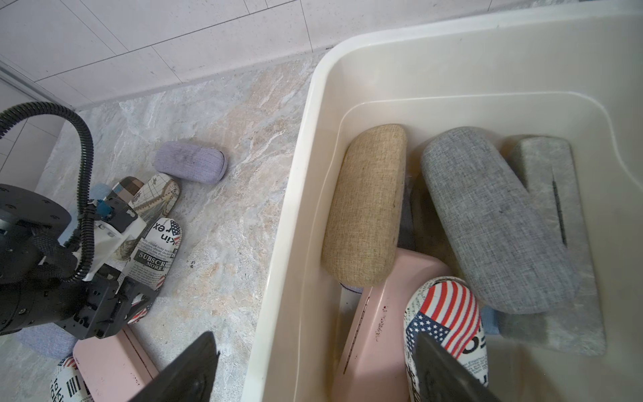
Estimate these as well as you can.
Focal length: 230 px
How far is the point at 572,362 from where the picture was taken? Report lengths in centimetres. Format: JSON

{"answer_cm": 16.9}

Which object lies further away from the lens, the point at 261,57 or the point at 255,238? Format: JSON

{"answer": "point at 261,57"}

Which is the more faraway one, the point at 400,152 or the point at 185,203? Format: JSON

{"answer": "point at 185,203"}

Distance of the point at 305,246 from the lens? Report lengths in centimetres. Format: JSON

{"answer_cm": 16.6}

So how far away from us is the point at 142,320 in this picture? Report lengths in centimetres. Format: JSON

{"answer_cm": 36.7}

